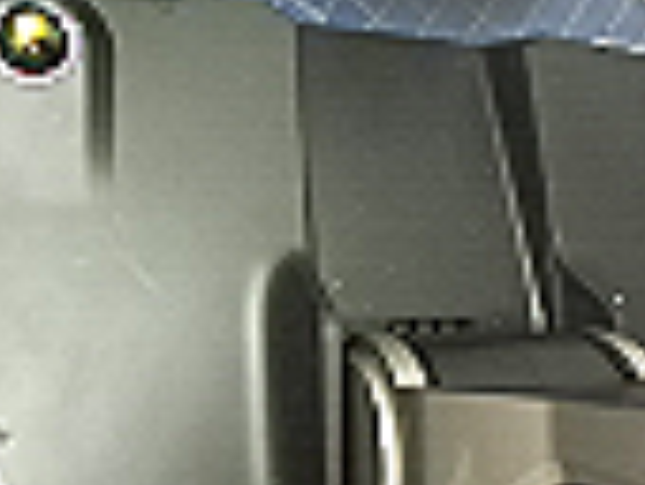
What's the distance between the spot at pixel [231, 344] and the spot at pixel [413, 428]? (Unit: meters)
It's about 0.133 meters.
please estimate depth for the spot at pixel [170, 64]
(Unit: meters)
0.449 meters or so.
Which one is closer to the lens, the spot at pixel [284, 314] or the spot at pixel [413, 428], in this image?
the spot at pixel [413, 428]
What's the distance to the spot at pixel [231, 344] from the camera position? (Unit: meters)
I'd say 0.409 meters.
